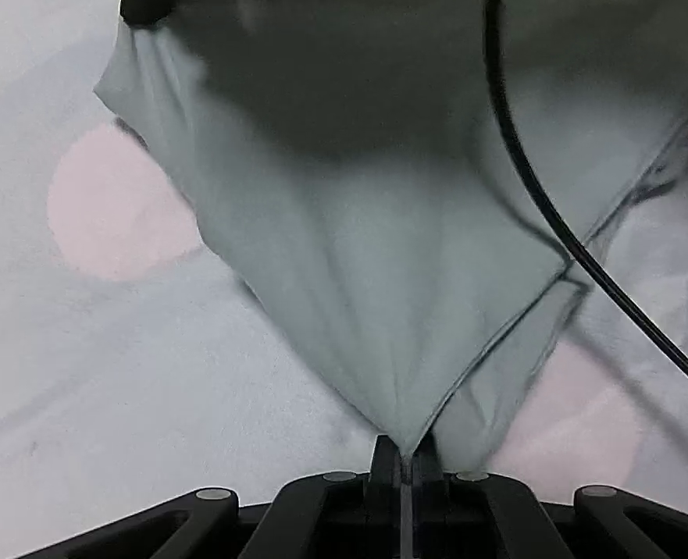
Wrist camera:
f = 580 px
How far away from the viewer does the point at (197,81) sit? Round it. Write numbers in words.
Answer: twenty centimetres
What's the camera depth reading for the point at (101,280)? Round it. Write numbers in words.
Answer: twenty-one centimetres
depth of the point at (52,459)
Round it. Write numbers in words.
Answer: nineteen centimetres
